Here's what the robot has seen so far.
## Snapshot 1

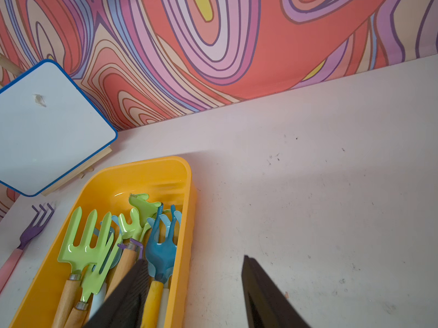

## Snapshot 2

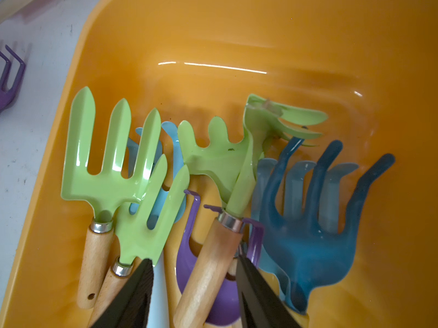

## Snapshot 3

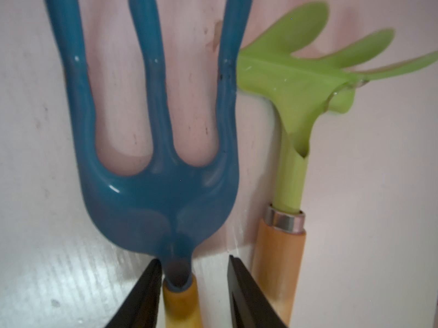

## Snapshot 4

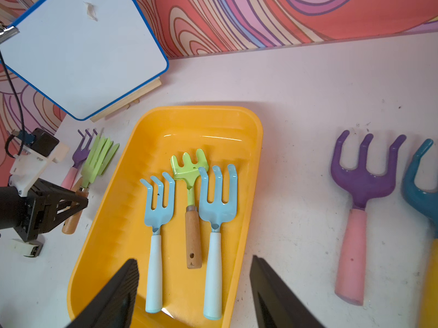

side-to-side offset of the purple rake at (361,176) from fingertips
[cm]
right: 23.2 centimetres
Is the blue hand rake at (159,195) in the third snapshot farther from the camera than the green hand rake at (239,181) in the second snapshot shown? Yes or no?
no
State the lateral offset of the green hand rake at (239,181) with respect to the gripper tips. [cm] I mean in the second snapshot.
right: 3.0 centimetres
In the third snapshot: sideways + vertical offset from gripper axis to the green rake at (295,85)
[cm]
right: 4.7 centimetres / up: 8.0 centimetres
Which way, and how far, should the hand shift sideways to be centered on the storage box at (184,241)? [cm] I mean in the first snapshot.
left: 1.9 centimetres
